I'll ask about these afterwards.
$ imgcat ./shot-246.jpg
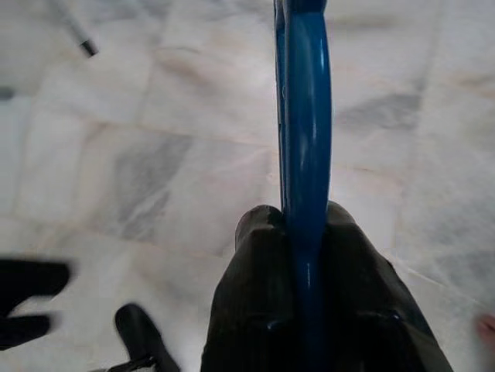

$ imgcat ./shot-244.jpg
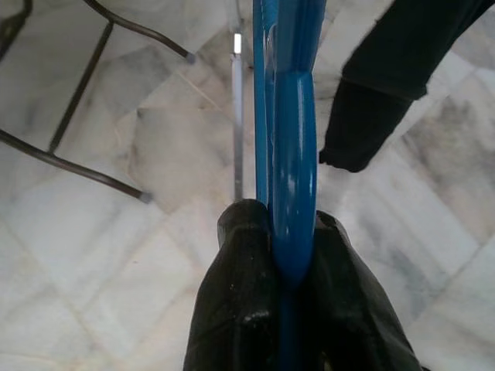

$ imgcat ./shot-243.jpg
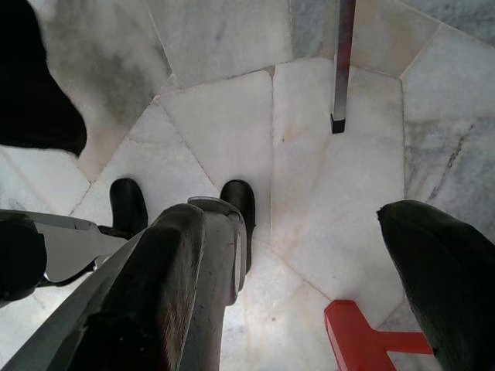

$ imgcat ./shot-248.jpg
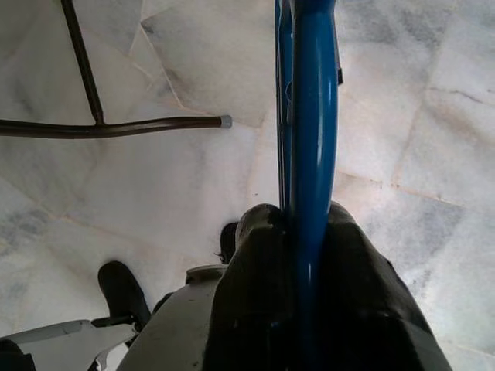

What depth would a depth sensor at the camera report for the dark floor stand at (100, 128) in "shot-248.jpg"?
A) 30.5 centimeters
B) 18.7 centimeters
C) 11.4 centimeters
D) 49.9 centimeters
D
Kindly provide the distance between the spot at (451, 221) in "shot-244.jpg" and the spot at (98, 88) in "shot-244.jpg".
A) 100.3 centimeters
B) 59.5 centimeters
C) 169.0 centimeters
A
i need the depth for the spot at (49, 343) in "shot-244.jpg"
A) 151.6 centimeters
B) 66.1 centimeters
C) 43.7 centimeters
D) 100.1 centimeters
B
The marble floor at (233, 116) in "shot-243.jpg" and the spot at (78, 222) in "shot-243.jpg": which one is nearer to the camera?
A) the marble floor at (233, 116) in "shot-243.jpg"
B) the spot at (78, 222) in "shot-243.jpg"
B
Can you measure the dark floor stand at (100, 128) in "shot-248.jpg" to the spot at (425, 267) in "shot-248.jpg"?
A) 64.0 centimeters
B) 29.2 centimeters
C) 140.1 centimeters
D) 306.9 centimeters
A
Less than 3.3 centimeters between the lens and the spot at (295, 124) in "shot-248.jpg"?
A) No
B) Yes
A
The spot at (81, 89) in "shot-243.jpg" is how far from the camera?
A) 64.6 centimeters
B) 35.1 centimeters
A
